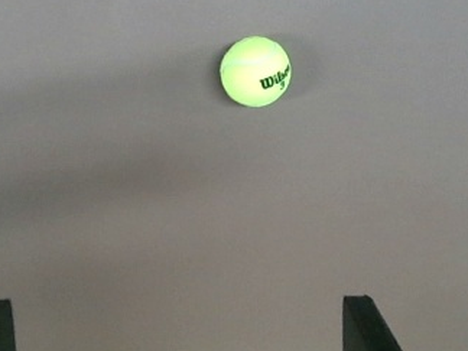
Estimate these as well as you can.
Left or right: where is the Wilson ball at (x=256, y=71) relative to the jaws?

right

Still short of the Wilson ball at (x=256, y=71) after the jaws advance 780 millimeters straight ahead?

nope

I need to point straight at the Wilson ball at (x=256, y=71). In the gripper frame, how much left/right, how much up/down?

51 millimeters right / 48 millimeters up

